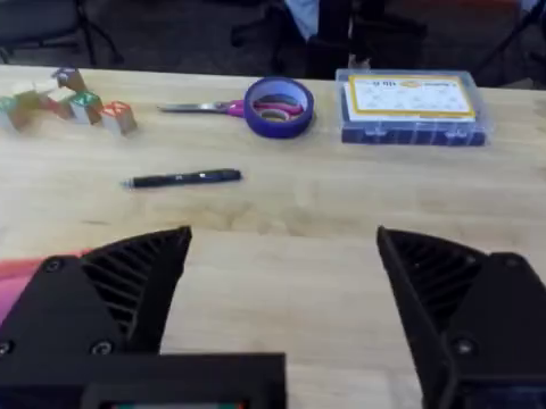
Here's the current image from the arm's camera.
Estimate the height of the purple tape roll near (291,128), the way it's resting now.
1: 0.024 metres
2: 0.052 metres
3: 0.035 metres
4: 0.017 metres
3
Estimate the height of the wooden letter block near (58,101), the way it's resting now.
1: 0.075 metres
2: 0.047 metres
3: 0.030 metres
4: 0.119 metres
3
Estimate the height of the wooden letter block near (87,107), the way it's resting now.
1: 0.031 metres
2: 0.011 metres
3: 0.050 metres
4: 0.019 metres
1
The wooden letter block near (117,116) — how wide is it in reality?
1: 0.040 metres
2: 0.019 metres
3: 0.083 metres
1
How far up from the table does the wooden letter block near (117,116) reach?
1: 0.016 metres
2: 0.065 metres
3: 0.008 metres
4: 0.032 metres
4
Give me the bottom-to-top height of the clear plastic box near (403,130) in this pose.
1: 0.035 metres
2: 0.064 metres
1
